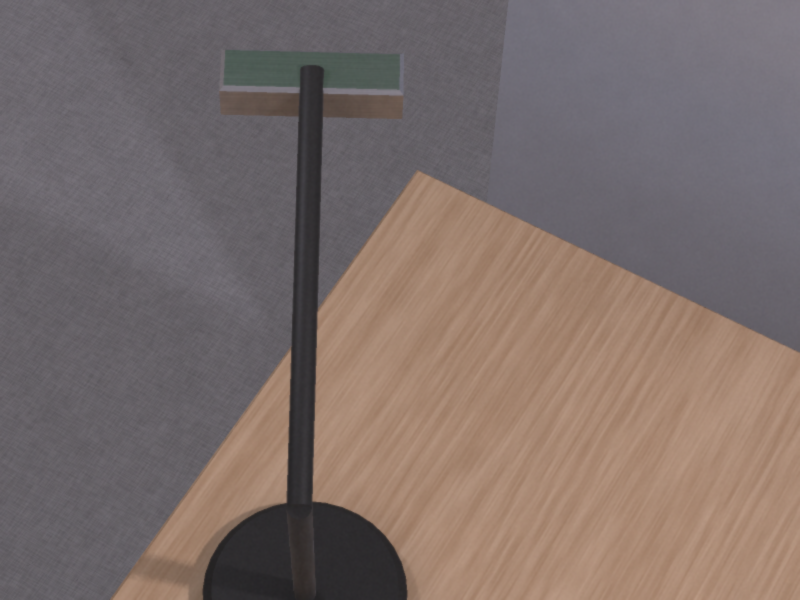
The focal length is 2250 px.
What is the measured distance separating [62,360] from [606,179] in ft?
3.322

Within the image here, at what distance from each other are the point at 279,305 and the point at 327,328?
1128mm

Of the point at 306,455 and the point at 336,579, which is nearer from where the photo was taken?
the point at 306,455

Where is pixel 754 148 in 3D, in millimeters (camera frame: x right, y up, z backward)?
(230, 98, -1462)

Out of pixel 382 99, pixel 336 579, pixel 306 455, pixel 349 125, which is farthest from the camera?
pixel 349 125

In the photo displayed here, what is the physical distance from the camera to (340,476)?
130.1cm

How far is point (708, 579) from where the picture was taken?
4.173 feet

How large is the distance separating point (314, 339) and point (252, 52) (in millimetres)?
153

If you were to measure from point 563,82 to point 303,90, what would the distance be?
448 millimetres

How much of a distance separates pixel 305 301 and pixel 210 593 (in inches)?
9.71

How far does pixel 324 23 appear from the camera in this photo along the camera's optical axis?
2704 mm

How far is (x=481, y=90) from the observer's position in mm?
2655

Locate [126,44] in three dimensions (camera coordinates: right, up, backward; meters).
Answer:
(-0.325, 0.303, -2.677)

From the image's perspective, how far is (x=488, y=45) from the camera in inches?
106.02

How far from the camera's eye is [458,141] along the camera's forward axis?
261.3 cm

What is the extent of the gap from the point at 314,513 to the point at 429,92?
1434 millimetres

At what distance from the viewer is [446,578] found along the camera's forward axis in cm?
126.7

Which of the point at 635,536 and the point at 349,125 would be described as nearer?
the point at 635,536

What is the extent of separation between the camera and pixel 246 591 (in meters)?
1.239

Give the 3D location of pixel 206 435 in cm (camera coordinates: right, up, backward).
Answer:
(-20.5, -14.4, -238.7)

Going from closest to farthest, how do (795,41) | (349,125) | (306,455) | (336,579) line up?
(306,455) < (336,579) < (795,41) < (349,125)

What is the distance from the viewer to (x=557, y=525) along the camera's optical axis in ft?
4.225
